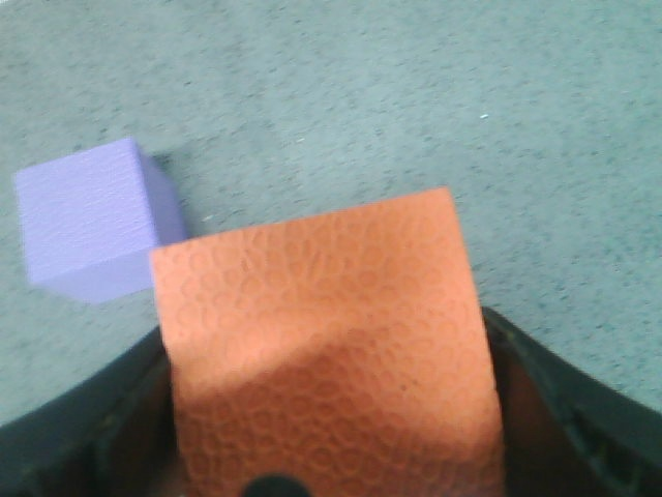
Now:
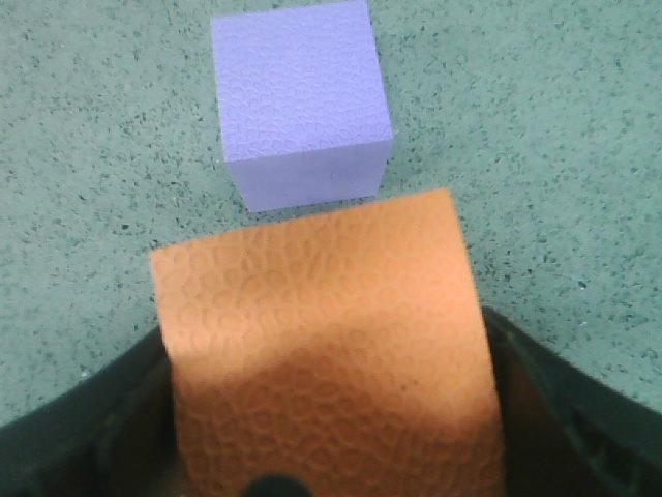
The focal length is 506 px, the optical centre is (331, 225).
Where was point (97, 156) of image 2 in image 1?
out of view
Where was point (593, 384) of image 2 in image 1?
on the gripper
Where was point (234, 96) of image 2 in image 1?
[31, 233]
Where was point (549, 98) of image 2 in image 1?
[327, 171]
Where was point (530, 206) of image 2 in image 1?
hidden
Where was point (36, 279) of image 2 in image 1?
out of view
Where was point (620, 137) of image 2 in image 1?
[384, 194]
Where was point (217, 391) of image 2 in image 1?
moved
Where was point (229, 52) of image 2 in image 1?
[27, 198]
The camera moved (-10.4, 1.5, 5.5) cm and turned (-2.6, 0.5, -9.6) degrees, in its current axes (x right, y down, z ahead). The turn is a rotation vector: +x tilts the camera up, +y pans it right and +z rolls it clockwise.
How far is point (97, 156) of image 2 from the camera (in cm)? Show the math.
Match in image 1: out of view, so can't triangulate
Depth ≈ 23.8 cm
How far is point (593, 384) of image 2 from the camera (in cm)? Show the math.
Match in image 1: it moves with the camera, so can't triangulate
Depth ≈ 8.0 cm
